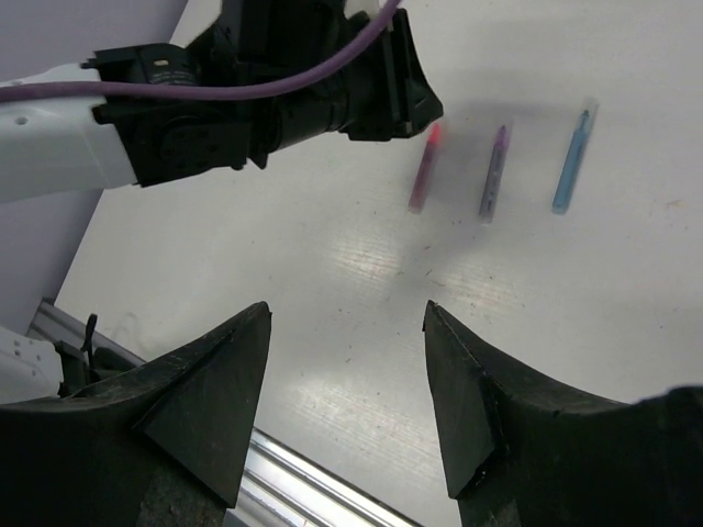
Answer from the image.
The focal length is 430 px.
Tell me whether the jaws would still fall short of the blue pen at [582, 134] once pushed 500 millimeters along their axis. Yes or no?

no

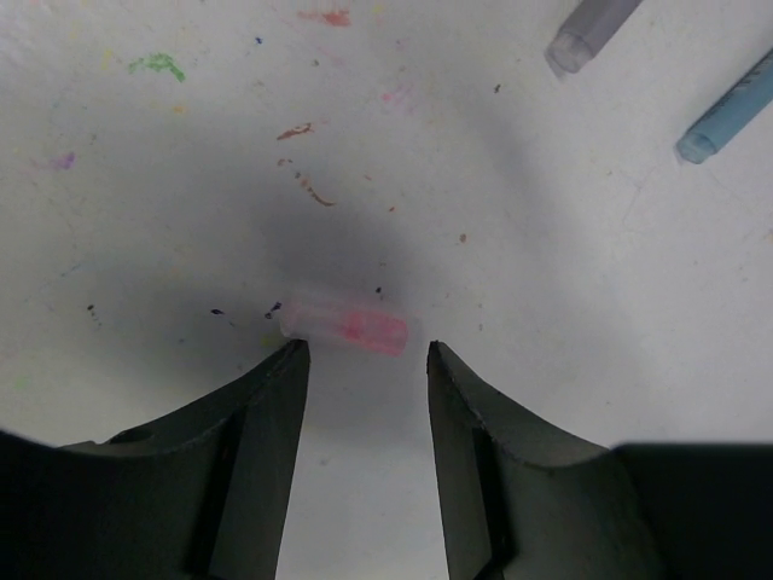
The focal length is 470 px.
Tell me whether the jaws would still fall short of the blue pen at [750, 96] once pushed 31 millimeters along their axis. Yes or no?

yes

